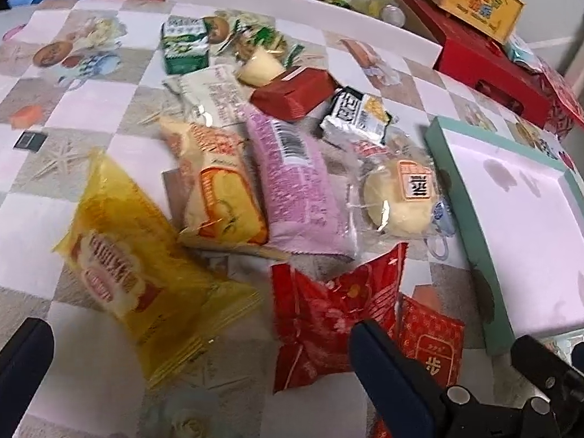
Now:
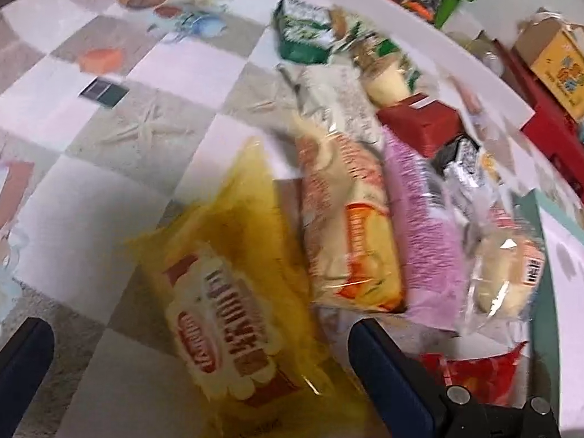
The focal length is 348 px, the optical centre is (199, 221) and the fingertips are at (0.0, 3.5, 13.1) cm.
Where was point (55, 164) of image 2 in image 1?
[4, 201]
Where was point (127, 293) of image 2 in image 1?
[62, 275]
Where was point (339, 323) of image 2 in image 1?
[228, 267]
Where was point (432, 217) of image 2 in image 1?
[286, 165]
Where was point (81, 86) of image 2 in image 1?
[14, 140]
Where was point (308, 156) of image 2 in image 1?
[178, 147]
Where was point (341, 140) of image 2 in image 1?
[195, 127]
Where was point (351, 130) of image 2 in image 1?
[223, 116]
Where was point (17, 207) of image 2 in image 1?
out of view
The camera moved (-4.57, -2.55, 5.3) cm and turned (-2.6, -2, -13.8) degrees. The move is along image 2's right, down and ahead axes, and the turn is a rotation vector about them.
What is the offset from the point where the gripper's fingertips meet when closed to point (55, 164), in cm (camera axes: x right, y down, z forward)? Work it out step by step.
In image 1: (4, 201)
Lens distortion: too large to triangulate
Estimated depth ~ 16.0 cm
Right of the camera ~ -7.1 cm
Down from the camera ~ -2.8 cm
From the fingertips = (right, down, depth) - fingertips = (-7.1, -2.8, 16.0) - (0.0, 3.5, 13.1) = (-7.1, -6.3, 2.9) cm
Between the fingers? no
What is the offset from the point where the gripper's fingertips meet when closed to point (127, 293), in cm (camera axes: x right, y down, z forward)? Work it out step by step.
In image 1: (62, 275)
Lens distortion: small
Corrected for the turn = (62, 275) rotated by (2.6, 2, 13.8) degrees = (69, 226)
Shift in y = 226 - 293 = -67 px
Pixels from centre = 226 - 221 = 5 px
Depth = (focal length * move down - pixels from centre * move ahead) / shift = (348 * (-2.55) - 5 * 5.3) / (-67) = (-887.4 - 26.5) / (-67) = -913.9 / (-67) = 13.6 cm
Right of the camera = (x - centre x) * depth / focal length = (127 - 199) * 13.6 / 348 = -2.8 cm
Down from the camera = (y - centre y) * depth / focal length = (293 - 221) * 13.6 / 348 = 2.8 cm
From the fingertips = (right, down, depth) - fingertips = (-2.8, 2.8, 13.6) - (0.0, 3.5, 13.1) = (-2.8, -0.7, 0.5) cm
Between the fingers? maybe
